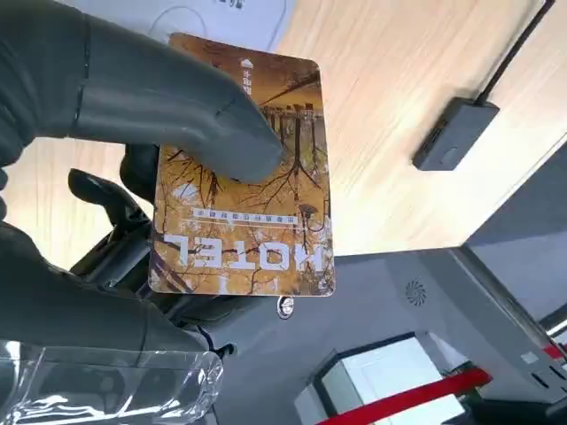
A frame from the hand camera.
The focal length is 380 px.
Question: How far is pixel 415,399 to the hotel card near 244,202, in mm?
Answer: 1242 mm

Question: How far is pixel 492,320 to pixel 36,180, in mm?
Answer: 1402 mm

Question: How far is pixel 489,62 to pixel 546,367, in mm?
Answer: 1226 mm

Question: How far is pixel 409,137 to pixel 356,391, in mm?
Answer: 3273 mm

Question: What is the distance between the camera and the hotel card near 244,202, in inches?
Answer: 4.4 in

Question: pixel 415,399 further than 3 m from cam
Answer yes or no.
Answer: No

